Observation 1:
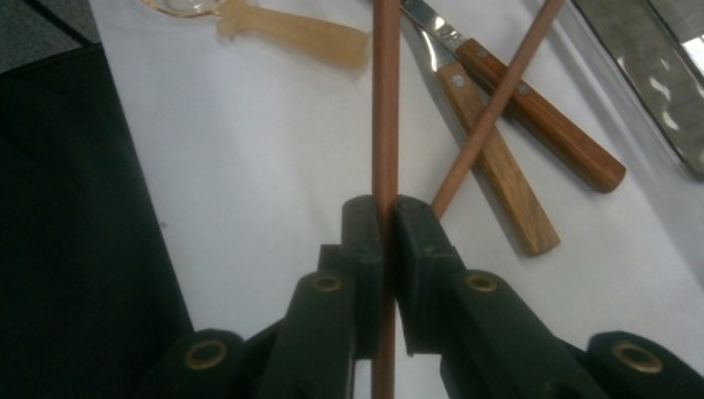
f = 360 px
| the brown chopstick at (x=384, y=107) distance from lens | 0.086 m |
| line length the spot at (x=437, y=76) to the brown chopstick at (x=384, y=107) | 0.103 m |
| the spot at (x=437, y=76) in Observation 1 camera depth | 0.175 m |
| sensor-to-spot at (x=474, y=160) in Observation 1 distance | 0.160 m |
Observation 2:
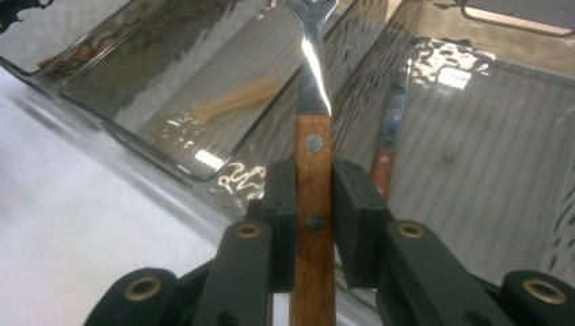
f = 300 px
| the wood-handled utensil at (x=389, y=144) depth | 0.238 m |
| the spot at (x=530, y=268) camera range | 0.185 m |
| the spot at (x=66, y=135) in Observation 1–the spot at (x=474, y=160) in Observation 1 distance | 0.239 m |
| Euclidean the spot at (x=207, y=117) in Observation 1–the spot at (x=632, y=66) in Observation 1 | 0.211 m |
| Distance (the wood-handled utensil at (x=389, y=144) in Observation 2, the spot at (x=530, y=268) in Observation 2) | 0.120 m |
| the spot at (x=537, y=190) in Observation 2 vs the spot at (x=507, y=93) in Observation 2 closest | The spot at (x=537, y=190) in Observation 2 |
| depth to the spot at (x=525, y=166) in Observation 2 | 0.219 m |
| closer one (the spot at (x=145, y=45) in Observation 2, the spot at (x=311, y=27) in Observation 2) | The spot at (x=311, y=27) in Observation 2 |
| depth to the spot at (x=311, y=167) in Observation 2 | 0.087 m |
